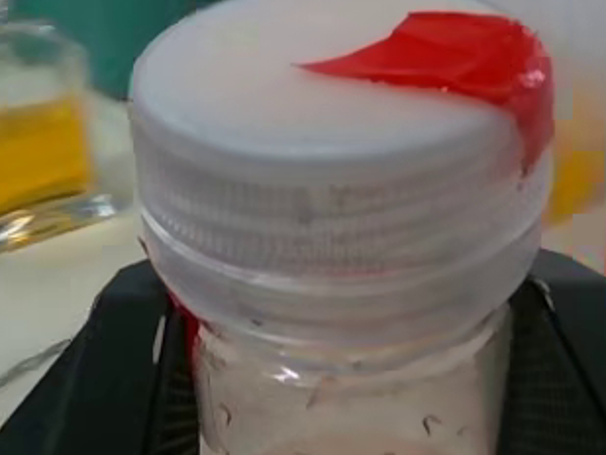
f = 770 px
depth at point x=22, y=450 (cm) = 6
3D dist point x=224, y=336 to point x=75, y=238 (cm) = 41
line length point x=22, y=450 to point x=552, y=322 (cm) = 5
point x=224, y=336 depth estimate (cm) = 7
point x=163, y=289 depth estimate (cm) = 7
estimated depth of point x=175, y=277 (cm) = 7
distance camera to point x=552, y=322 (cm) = 7
